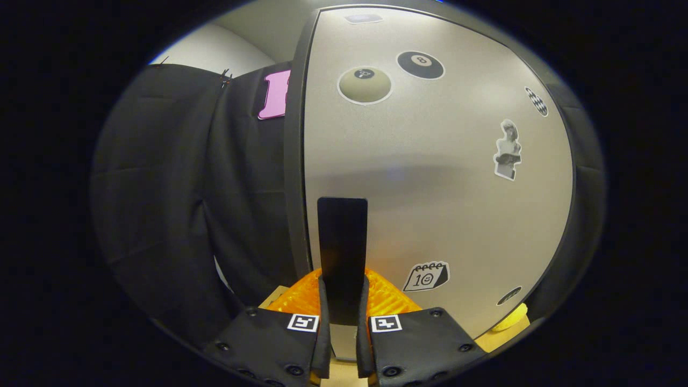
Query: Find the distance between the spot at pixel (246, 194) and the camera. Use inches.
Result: 25.0 in
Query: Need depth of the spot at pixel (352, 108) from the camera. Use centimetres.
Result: 13.5 cm
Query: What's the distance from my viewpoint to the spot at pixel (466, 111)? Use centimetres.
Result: 12.1 cm
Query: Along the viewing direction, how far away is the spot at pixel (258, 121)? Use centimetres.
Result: 62.3 cm
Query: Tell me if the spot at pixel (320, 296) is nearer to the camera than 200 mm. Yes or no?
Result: Yes
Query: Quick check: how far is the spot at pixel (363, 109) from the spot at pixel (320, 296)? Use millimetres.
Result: 169 mm
